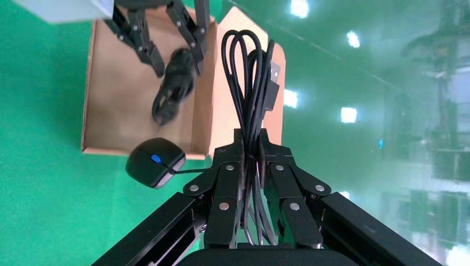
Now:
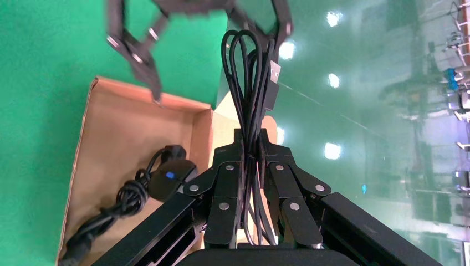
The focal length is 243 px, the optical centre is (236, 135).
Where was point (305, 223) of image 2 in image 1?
on the gripper
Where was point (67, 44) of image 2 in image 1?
out of view
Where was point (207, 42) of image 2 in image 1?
out of view
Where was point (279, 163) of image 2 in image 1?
on the gripper
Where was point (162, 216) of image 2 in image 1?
on the gripper
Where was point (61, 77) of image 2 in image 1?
out of view
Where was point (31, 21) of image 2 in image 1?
out of view
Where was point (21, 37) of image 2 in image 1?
out of view
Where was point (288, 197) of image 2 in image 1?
on the gripper
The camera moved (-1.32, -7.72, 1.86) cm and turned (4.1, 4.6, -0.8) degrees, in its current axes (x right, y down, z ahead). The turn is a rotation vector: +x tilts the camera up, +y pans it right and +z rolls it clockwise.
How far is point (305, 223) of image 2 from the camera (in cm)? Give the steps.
In image 1: it moves with the camera, so can't triangulate
Estimated depth ≈ 7.9 cm
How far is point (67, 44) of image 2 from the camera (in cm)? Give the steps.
In image 1: out of view, so can't triangulate
Estimated depth ≈ 31.3 cm
